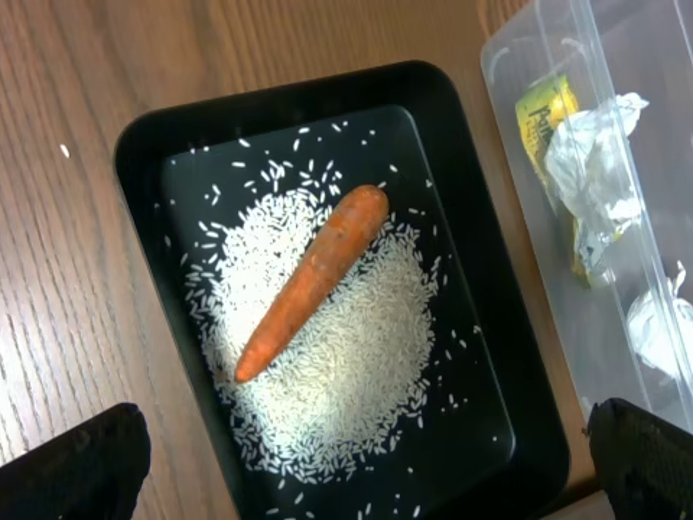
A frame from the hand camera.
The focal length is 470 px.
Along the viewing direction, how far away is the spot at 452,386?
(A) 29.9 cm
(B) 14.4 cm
A
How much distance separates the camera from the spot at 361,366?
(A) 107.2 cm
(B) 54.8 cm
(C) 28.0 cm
C
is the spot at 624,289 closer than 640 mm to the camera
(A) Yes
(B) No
A
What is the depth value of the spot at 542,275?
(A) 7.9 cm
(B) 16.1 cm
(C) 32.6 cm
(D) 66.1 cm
C
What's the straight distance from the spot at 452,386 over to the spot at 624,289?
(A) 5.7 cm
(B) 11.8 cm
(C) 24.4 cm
B
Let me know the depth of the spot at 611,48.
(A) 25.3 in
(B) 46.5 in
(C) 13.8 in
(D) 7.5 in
C
